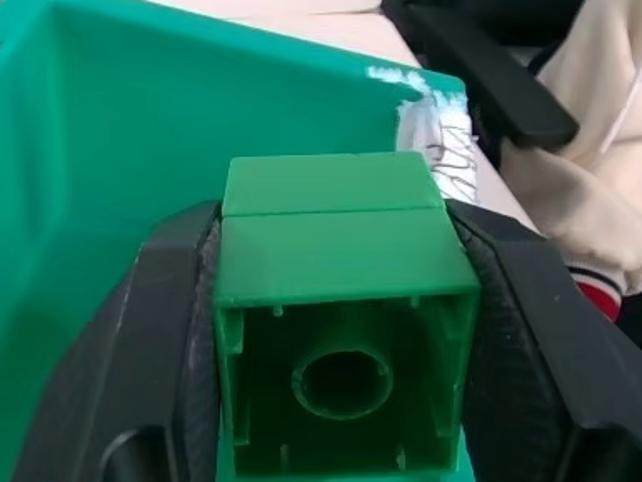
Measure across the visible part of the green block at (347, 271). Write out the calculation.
Real size ≈ 4.5 cm
Opposite edges: (347, 155), (347, 472)
Size in the image = 472 − 155 = 317 px
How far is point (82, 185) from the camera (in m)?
0.217
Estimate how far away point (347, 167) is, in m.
0.101
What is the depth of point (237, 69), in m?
0.189
